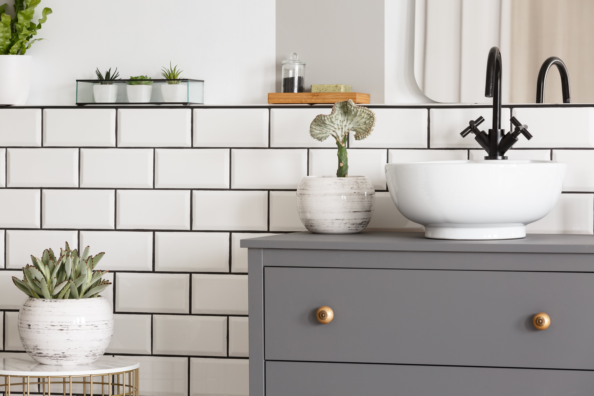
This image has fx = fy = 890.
How much distance separates the camera from the glass jar with lid? approximately 7.6 ft
How much distance separates the camera from the glass terrarium box? approximately 7.6 ft
How much distance separates the camera from the distressed white round pot at (66, 330)? approximately 6.7 ft
How much distance separates the camera from point (234, 277)? approximately 7.7 ft
